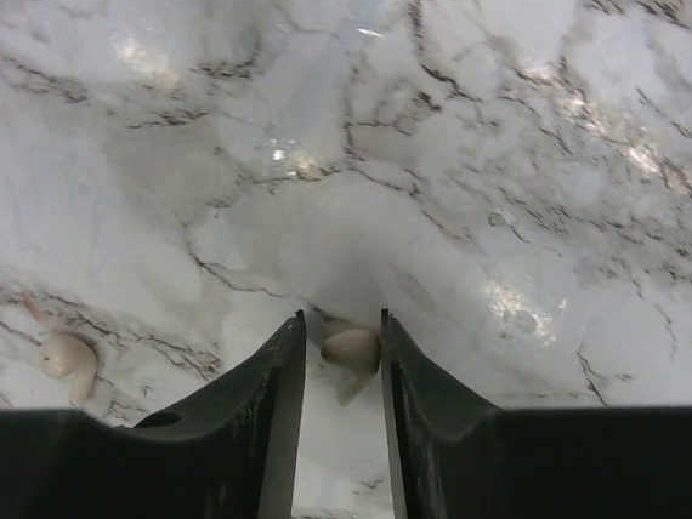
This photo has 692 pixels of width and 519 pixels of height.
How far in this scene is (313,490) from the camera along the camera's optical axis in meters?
0.185

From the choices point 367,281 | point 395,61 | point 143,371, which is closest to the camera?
point 395,61

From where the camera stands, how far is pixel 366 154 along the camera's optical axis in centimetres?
13.2

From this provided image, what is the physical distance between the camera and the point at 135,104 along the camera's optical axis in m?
0.137

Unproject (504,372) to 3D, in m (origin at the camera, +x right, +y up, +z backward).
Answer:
(0.051, -0.036, -0.150)

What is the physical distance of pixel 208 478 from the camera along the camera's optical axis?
5.5 cm

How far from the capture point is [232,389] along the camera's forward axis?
0.090 metres

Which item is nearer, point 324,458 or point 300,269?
point 300,269

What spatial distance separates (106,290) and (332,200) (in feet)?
0.283

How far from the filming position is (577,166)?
4.86 inches

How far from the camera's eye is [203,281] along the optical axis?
0.513 feet

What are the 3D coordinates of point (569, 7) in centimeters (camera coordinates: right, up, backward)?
(5.3, 5.9, -11.0)

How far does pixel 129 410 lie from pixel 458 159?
0.502ft

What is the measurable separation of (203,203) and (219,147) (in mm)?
18

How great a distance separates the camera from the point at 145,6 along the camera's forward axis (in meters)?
0.127

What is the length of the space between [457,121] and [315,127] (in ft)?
0.125

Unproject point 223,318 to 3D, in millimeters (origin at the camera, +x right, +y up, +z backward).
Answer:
(-41, -20, -160)

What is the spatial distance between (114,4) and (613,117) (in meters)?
0.133

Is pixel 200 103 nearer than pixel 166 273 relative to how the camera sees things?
Yes

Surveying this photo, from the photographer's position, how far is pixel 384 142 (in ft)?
0.425

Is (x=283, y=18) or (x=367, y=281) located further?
(x=367, y=281)

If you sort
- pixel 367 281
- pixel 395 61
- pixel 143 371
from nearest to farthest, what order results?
1. pixel 395 61
2. pixel 367 281
3. pixel 143 371

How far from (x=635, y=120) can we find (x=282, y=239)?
0.101 meters
